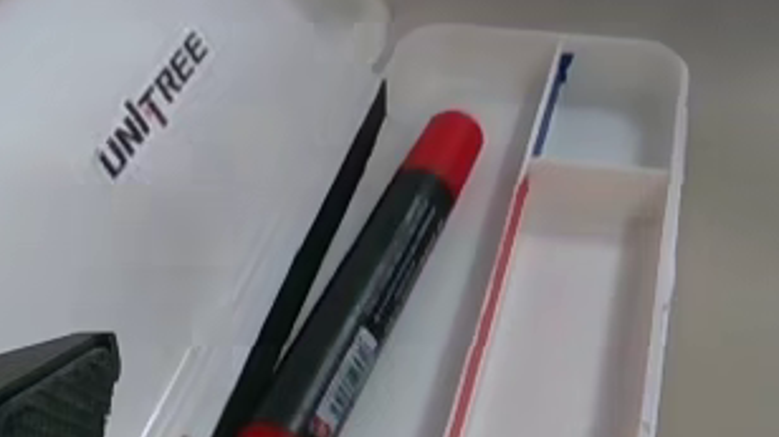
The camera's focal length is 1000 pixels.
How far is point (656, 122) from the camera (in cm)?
27.7
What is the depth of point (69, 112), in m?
0.210
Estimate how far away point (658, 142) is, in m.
0.271
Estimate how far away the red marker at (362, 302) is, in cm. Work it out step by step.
Physical size ≈ 1.7 cm
Endpoints: (330, 282), (393, 321)
Apparent size = sqrt((393 - 330)^2 + (321 - 282)^2) = 74 px
Distance from the camera = focal length * physical size / apparent size = 1000 * 1.7 / 74 = 23.0 cm
